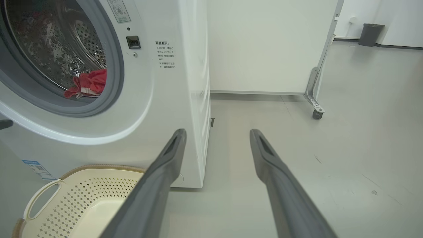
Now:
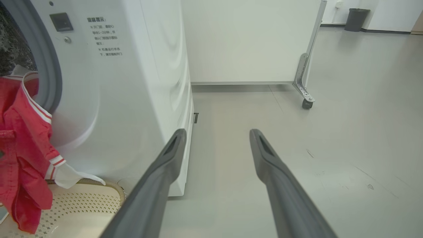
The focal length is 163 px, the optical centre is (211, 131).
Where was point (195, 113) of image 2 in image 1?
[212, 118]
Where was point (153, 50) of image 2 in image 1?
[193, 64]
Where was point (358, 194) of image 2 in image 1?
[362, 198]
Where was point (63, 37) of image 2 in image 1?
[132, 52]
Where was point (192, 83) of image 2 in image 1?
[211, 91]
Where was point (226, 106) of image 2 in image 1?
[240, 112]
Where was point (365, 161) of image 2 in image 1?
[371, 169]
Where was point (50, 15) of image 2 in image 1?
[126, 37]
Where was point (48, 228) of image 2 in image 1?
[84, 208]
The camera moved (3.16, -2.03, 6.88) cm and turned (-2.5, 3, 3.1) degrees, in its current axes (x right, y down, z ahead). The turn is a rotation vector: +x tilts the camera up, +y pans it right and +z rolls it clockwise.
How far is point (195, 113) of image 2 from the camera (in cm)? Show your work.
In image 1: (212, 118)
Lens distortion: small
Without the rotation = (212, 118) rotated by (2.5, -3, -3.1) degrees = (203, 111)
Shift in x = 203 - 195 = 8 px, too small to triangulate
Depth by eye ≈ 80.2 cm
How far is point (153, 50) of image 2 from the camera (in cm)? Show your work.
In image 1: (193, 64)
Lens distortion: small
Without the rotation = (193, 64) rotated by (2.5, -3, -3.1) degrees = (180, 56)
Shift in x = 180 - 153 = 27 px
Pixels from centre = 180 - 211 = -31 px
Depth = (focal length · move right - pixels from centre · move ahead) / shift = (163 · 3.16 - (-31) · 6.88) / 27 = (515.08 - (-213.28)) / 27 = 728.36 / 27 = 27.0 cm
